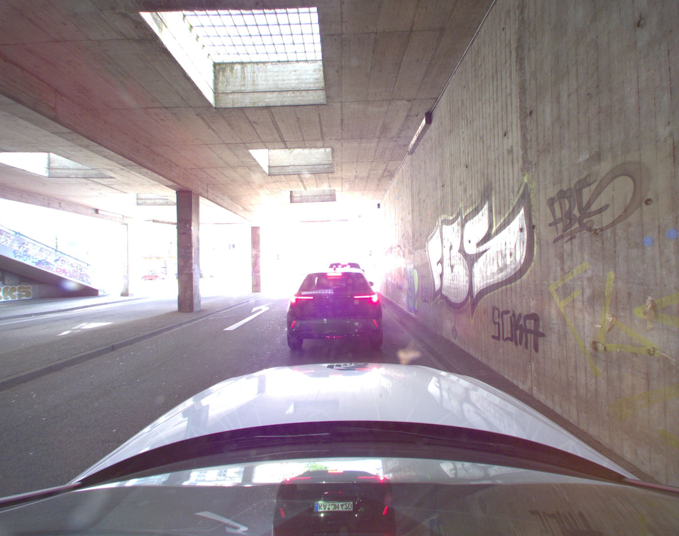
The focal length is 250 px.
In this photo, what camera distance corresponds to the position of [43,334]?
251 inches

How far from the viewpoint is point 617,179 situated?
188 cm

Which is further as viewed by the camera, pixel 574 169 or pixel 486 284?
pixel 486 284

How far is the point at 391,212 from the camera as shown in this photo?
10388mm

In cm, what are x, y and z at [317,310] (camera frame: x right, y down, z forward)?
(-46, 74, 439)

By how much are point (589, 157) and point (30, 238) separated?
20.1 m

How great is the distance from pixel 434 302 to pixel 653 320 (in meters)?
4.08

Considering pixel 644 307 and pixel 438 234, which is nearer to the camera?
pixel 644 307

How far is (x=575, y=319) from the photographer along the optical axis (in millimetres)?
2239

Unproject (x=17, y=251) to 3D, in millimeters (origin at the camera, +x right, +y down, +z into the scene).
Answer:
(-15055, -672, 11709)

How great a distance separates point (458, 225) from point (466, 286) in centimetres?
108

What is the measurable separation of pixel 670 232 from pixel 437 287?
4.00 m

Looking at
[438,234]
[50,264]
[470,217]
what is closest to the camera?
[470,217]

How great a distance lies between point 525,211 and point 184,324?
26.1 ft

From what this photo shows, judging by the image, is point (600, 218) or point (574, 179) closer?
point (600, 218)

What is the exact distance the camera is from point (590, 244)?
2102mm

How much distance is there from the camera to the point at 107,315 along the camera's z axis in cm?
895

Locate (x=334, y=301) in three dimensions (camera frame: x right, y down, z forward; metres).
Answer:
(-0.17, 0.59, 4.34)

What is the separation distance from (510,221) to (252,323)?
6457 millimetres

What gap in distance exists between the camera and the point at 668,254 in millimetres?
1606

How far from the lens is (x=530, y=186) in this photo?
2733mm

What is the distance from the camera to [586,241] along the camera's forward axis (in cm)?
214

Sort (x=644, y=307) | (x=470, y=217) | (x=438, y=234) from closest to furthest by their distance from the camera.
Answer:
(x=644, y=307)
(x=470, y=217)
(x=438, y=234)
